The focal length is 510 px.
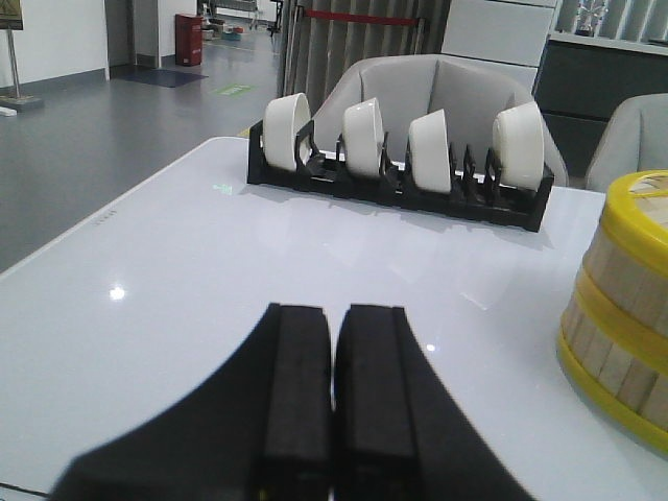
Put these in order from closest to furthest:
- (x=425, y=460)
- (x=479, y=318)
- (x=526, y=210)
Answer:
(x=425, y=460)
(x=479, y=318)
(x=526, y=210)

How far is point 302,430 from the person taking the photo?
74 mm

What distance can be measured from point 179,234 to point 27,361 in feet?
0.723

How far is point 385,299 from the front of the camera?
486 millimetres

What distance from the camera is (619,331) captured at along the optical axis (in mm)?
361

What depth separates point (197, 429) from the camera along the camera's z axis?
71mm

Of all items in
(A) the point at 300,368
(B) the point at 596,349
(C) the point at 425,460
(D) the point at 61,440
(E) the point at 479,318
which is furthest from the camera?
(E) the point at 479,318

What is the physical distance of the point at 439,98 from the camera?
101.5 cm

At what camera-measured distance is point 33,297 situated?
42.3 cm

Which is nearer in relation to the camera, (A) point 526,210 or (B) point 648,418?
(B) point 648,418

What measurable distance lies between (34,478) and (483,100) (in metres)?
0.916

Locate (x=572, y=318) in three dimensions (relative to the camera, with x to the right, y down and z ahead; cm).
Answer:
(19.2, 7.4, 41.8)

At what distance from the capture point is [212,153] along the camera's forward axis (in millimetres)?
820

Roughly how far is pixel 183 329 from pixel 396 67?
29.86 inches

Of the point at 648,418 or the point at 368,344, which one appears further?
the point at 648,418

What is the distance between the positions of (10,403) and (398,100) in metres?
0.842

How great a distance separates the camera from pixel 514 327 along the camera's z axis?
46.7 cm

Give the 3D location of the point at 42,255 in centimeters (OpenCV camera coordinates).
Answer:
(-27.5, 2.6, 48.5)

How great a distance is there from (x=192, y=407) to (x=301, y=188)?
0.639m

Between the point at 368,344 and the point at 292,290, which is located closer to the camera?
the point at 368,344

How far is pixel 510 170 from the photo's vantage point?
2.181 feet

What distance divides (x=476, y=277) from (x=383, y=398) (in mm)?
487

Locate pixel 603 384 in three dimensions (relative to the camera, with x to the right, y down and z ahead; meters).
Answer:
(0.195, 0.114, 0.374)
